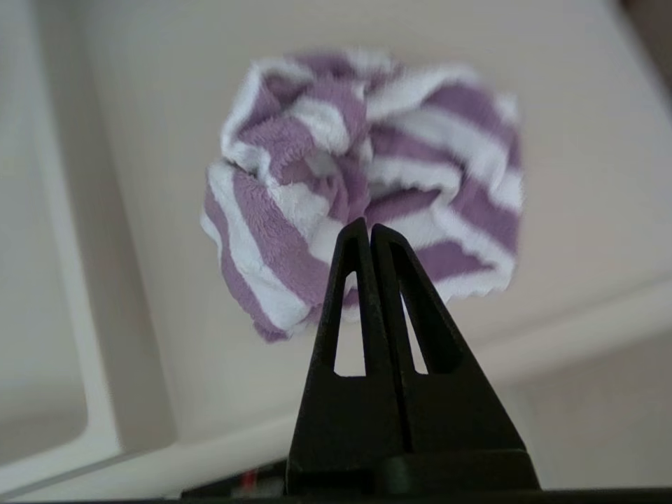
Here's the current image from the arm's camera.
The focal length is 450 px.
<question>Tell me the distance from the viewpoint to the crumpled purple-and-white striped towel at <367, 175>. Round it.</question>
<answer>Maybe 28 cm.</answer>
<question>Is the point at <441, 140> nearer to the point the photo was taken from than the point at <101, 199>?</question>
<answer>yes</answer>
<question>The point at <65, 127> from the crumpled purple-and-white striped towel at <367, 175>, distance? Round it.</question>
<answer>Best guess: 22 cm.</answer>
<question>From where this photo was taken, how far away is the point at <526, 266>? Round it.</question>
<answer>Somewhere near 29 cm.</answer>
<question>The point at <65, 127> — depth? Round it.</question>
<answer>About 32 cm from the camera.</answer>
